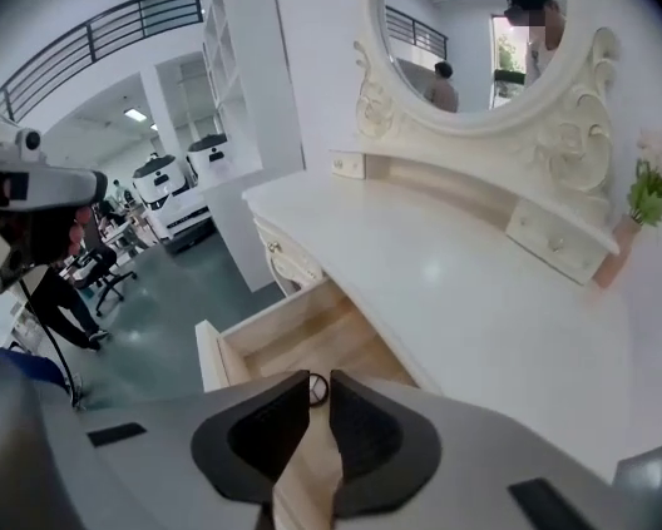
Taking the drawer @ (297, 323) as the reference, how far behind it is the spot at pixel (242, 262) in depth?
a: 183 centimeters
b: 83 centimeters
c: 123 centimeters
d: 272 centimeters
b
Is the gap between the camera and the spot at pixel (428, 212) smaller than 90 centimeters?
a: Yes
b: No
a
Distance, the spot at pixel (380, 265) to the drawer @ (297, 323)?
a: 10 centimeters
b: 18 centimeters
b
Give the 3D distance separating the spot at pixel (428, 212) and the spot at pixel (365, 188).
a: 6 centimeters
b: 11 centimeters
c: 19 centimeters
c
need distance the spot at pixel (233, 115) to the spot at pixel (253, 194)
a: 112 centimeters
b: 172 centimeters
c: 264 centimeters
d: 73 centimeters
a
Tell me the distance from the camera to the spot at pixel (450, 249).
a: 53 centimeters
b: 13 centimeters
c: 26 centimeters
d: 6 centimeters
c
